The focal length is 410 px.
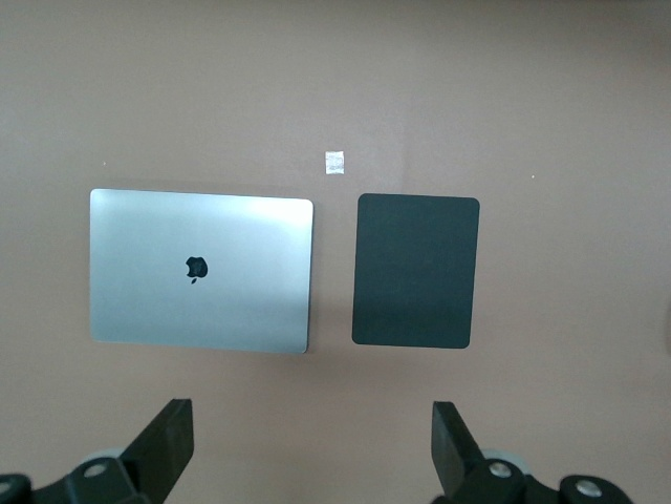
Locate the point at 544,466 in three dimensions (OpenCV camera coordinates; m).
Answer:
(0.295, 0.301, 0.578)

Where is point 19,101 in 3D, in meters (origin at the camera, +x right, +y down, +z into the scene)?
(-0.432, -0.210, 0.546)

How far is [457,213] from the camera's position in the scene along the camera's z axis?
54.5cm

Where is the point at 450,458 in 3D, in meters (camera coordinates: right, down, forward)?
(0.034, 0.061, 0.122)

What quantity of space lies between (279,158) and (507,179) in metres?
0.307

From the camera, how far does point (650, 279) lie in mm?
549

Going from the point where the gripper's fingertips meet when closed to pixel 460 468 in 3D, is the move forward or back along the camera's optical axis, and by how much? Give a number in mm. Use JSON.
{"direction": "back", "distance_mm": 51}

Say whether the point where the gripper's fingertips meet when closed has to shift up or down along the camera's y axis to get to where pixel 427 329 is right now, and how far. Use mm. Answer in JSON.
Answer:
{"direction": "down", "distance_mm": 38}

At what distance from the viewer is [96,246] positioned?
0.552 meters

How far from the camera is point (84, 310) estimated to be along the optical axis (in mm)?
571

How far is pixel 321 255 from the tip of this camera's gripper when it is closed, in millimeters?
397

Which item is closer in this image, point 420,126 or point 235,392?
point 420,126

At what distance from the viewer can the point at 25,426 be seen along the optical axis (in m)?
0.589

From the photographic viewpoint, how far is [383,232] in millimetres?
550

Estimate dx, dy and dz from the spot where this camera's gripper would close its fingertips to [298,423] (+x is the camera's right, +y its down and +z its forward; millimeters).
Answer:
(-48, 176, 415)

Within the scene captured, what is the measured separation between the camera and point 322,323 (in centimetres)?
56.5

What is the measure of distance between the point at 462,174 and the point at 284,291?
0.936ft

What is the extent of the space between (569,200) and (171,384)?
608mm

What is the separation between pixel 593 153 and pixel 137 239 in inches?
24.50

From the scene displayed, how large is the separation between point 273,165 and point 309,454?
41.1cm

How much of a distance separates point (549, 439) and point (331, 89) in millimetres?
573

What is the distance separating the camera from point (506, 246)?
549mm

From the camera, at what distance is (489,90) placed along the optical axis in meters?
0.530
